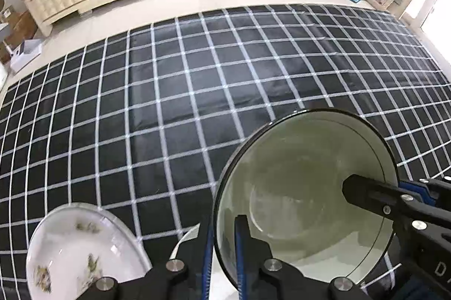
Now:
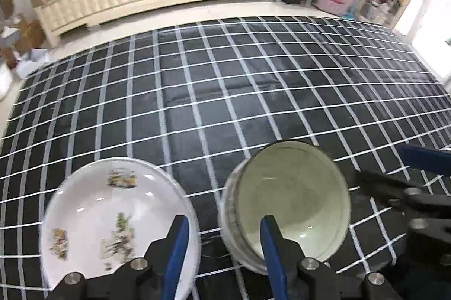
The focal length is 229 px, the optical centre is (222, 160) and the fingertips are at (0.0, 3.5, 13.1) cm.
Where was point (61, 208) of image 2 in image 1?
[41, 247]
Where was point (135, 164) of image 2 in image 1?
[96, 214]
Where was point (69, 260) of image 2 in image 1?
[52, 293]
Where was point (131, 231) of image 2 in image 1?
[100, 272]
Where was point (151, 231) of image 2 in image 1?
[115, 272]
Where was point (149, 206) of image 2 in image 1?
[112, 251]
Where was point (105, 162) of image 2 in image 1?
[72, 208]
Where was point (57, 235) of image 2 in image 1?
[41, 271]
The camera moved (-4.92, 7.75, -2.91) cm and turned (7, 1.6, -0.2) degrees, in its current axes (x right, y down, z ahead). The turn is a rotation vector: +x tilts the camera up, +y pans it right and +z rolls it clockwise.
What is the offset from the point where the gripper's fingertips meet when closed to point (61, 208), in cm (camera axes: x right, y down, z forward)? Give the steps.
Match in image 1: (41, 247)
Lens distortion: too large to triangulate
Estimated depth ≈ 20.9 cm
Right of the camera ≈ -18.5 cm
Down from the camera ≈ 5.4 cm
From the fingertips = (right, down, depth) - fingertips = (-18.5, 5.4, 20.9) - (0.0, 3.5, 13.1) = (-18.5, 1.9, 7.8) cm
If I closed now, would that point be between the fingertips? no
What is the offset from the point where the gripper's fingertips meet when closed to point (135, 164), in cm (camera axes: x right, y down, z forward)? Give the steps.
Match in image 1: (96, 214)
Lens distortion: too large to triangulate
Estimated depth ≈ 22.8 cm
Right of the camera ≈ -9.2 cm
Down from the camera ≈ 0.4 cm
From the fingertips = (right, down, depth) - fingertips = (-9.2, 0.4, 22.8) - (0.0, 3.5, 13.1) = (-9.2, -3.1, 9.7) cm
If I closed now, would that point be between the fingertips? no
